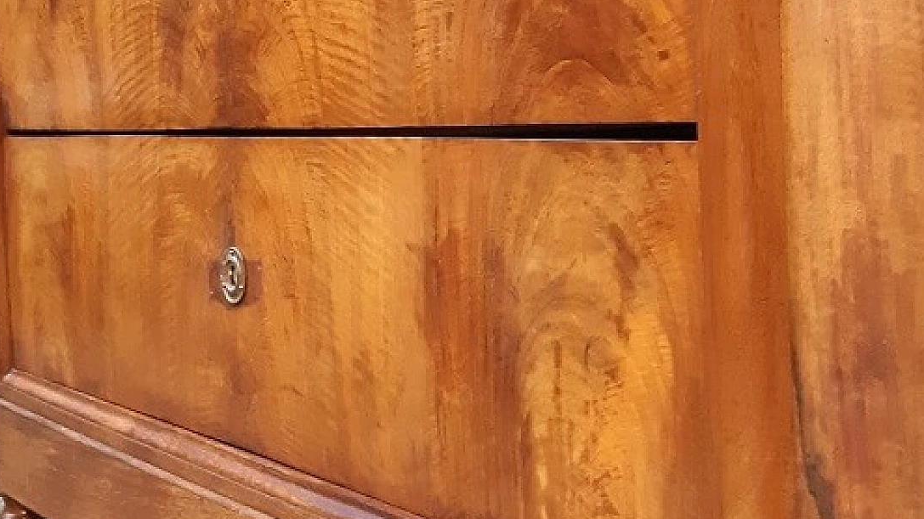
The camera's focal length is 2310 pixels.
depth of the lower drawer front located at (397, 324)
[A] 69 cm
[B] 33 cm
[C] 145 cm
Answer:
[C] 145 cm
